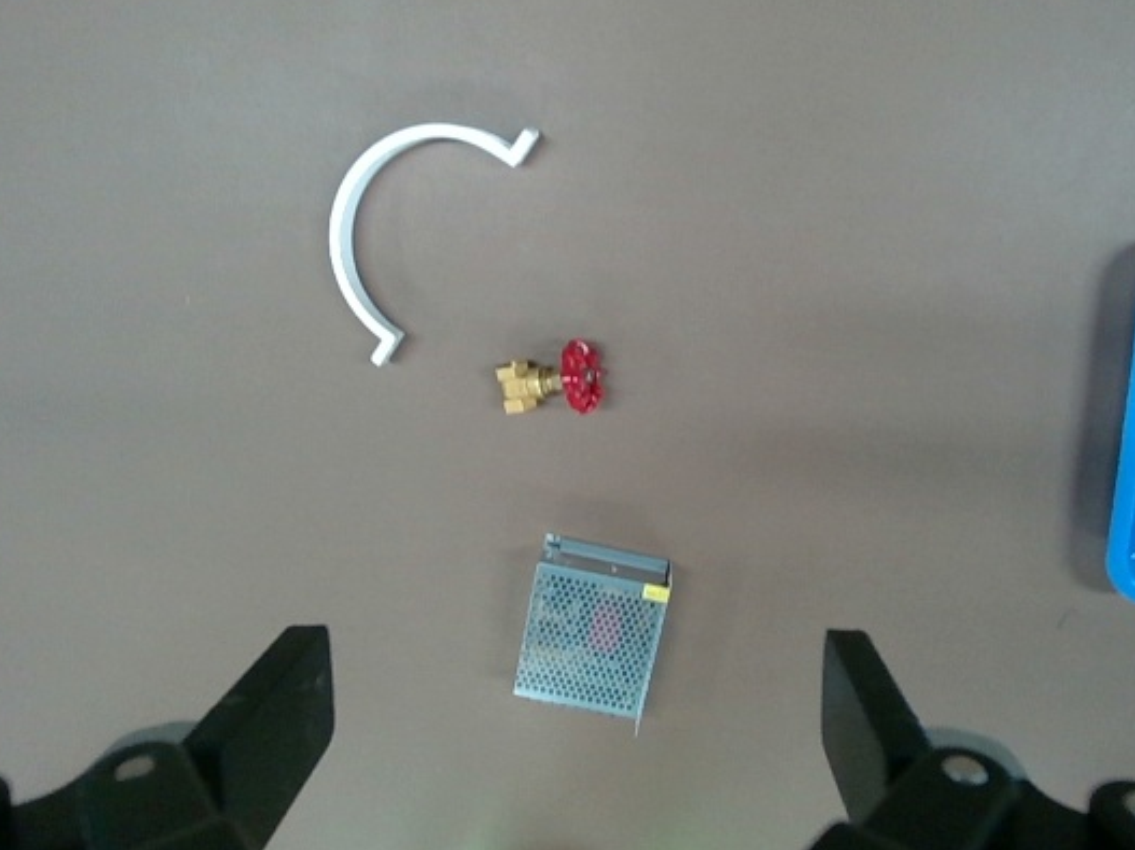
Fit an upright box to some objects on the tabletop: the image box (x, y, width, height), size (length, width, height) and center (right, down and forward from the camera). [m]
1. brass valve: [495, 340, 110, 75], [0.076, 0.048, 0.046], [-0.011, -0.031, 0.598] m
2. metal power supply: [515, 534, 157, 193], [0.123, 0.099, 0.037], [0.020, 0.152, 0.648] m

